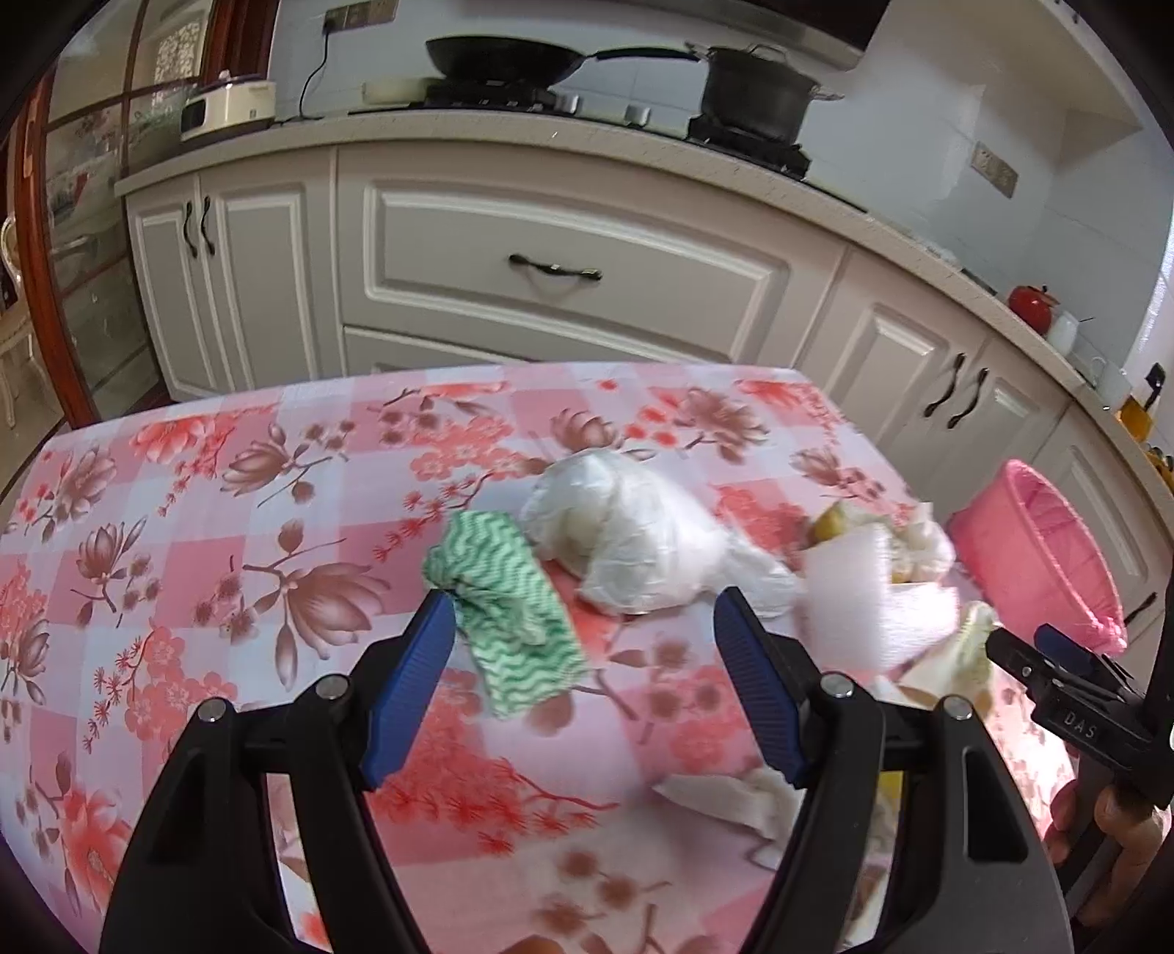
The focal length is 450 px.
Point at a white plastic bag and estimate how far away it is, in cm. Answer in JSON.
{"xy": [642, 544], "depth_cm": 17.8}
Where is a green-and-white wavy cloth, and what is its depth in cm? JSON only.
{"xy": [511, 617], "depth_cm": 16.9}
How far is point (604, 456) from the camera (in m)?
0.18
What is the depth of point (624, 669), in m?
0.19
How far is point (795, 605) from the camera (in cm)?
23.1
